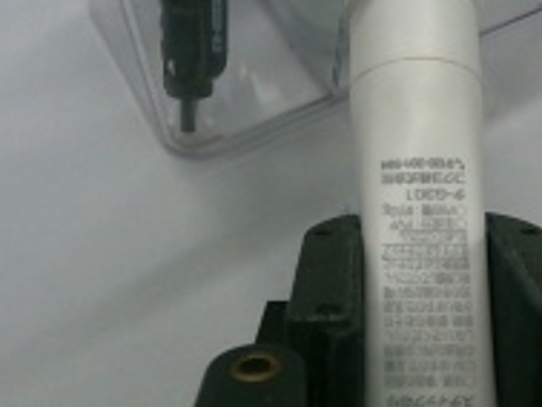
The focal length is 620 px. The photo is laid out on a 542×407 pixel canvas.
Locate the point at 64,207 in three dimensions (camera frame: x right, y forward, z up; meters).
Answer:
(-0.045, 0.148, -0.001)

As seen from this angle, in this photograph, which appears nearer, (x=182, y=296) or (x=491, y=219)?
(x=491, y=219)

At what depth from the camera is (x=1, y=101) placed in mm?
162

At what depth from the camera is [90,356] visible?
5.19 inches

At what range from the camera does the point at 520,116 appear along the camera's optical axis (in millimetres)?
158

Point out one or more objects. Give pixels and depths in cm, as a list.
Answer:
- white tube-shaped marker [422, 236]: 7.8 cm

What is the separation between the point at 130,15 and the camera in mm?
113

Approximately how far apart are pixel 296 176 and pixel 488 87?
0.195 feet

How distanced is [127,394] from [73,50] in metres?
0.090

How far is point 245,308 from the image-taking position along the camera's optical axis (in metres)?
0.136

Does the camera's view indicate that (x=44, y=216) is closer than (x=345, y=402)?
No

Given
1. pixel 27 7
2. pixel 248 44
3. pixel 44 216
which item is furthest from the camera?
pixel 27 7

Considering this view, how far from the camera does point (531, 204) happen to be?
0.146 meters

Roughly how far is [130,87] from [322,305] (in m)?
0.101

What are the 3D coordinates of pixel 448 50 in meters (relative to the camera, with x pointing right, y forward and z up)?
(0.025, 0.085, 0.022)

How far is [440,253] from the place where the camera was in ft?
0.252

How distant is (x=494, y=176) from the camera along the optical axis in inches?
5.91
